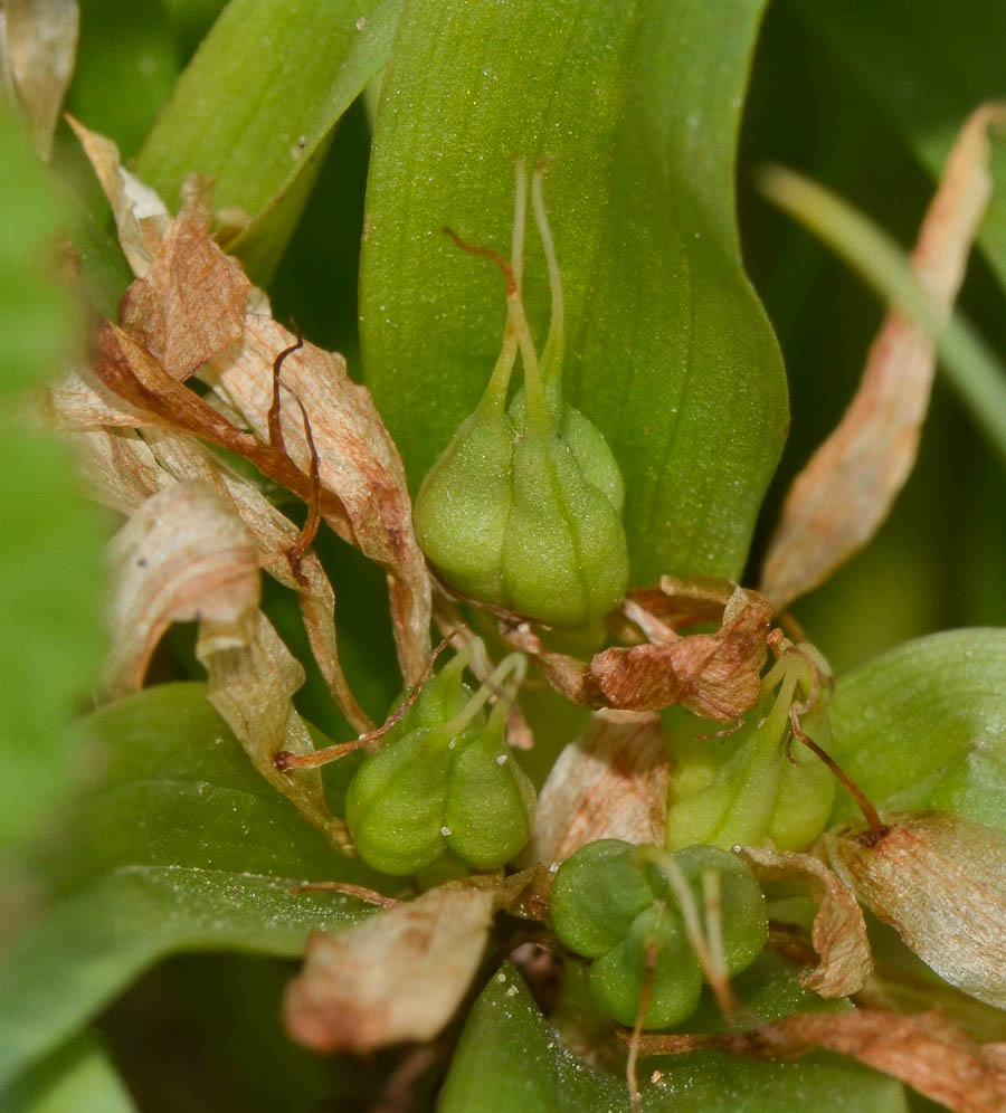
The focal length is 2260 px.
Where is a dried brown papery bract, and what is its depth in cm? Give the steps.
Position in the image: (240, 376)
Edges: (75, 125), (428, 653)
Size in the image = sqrt((428 - 75)^2 + (653 - 125)^2) = 635 px
Real size ≈ 2.9 cm
Distance = focal length * real size / size in the image = 2260 * 2.9 / 635 = 10.3 cm
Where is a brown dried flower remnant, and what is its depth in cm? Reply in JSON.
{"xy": [390, 971], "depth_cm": 8.9}
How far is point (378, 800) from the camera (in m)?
0.097
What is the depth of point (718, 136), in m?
0.101
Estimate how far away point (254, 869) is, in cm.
10.0
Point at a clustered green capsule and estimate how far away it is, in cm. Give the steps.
Position in the image: (528, 476)
Edges: (518, 164), (534, 617)
Size in the image = sqrt((534 - 518)^2 + (617 - 164)^2) = 453 px
Real size ≈ 2.0 cm
Distance = focal length * real size / size in the image = 2260 * 2.0 / 453 = 10.0 cm
